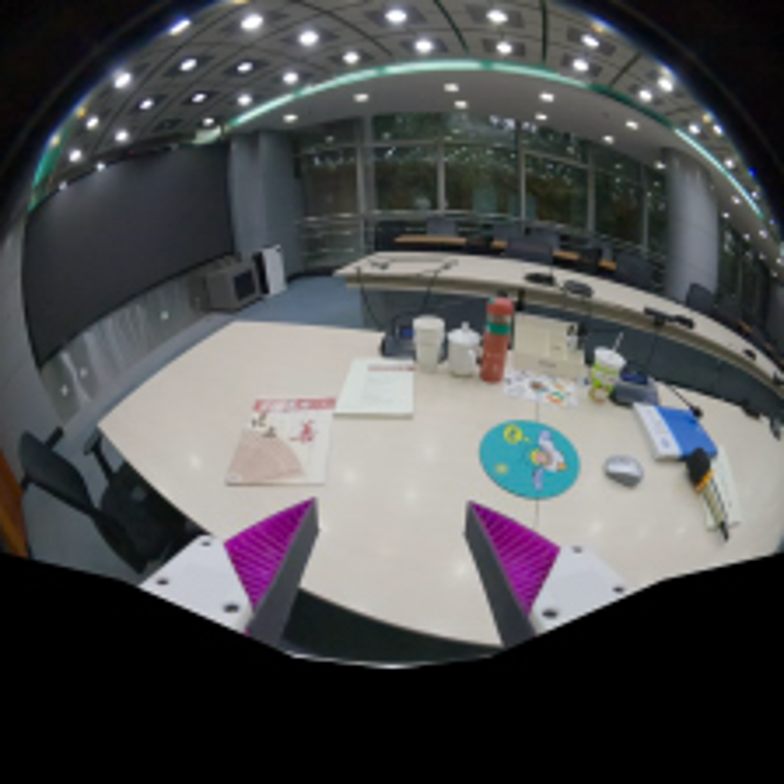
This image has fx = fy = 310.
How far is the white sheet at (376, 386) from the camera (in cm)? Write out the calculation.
True size ≈ 17.4 cm
Opposite edges: (345, 385), (412, 389)
Size in pixels = √((412 − 345)² + (389 − 385)²) = 67 px
Depth = focal length × true size / size in pixels = 310 × 17.4 / 67 = 80.5 cm
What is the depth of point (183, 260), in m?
3.11
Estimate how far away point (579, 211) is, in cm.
377.7
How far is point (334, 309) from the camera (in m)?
3.47
